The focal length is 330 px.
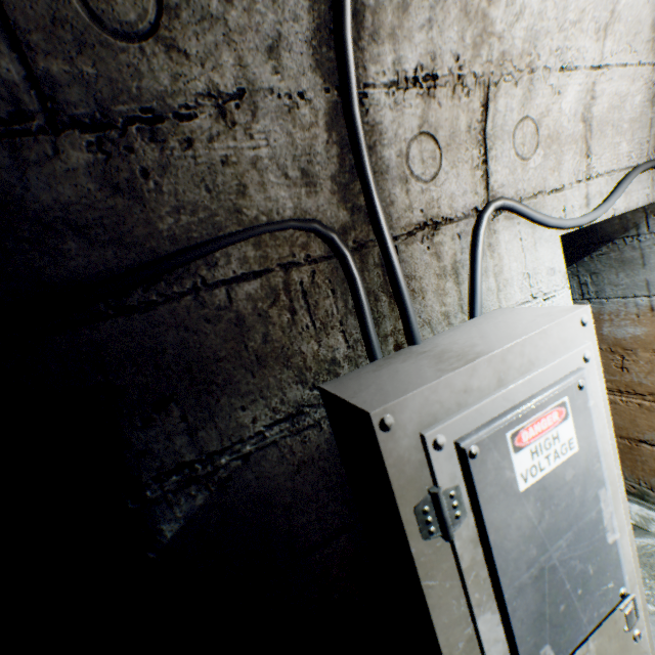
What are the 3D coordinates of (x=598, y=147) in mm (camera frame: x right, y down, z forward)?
(923, -613, 1117)

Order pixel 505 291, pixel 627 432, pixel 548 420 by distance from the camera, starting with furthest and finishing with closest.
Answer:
pixel 627 432 → pixel 505 291 → pixel 548 420

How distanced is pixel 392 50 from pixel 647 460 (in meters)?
2.77

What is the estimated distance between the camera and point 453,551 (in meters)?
0.59

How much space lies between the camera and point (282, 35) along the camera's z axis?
0.61m

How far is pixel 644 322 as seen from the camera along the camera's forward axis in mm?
1881

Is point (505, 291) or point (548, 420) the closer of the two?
point (548, 420)

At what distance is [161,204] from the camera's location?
62 centimetres

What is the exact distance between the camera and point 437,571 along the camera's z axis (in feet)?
1.92

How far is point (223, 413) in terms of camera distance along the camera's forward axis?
2.34 feet

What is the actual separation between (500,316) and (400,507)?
21.7 inches

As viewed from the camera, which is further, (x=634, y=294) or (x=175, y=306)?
(x=634, y=294)

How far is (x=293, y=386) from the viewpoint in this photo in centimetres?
77

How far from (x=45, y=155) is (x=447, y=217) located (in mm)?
873

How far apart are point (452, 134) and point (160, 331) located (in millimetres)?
863

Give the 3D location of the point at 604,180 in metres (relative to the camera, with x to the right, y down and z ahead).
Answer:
(0.99, -0.52, 1.17)

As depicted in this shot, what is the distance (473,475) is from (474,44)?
3.19 ft

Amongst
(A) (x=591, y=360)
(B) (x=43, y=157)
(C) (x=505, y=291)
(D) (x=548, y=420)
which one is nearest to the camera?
(B) (x=43, y=157)

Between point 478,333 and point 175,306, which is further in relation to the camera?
point 478,333

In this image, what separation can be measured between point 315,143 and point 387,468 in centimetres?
66

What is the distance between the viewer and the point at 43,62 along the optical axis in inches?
19.2

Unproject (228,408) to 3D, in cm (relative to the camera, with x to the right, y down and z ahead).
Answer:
(-22, 18, 72)

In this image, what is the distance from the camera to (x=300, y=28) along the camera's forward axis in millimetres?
616
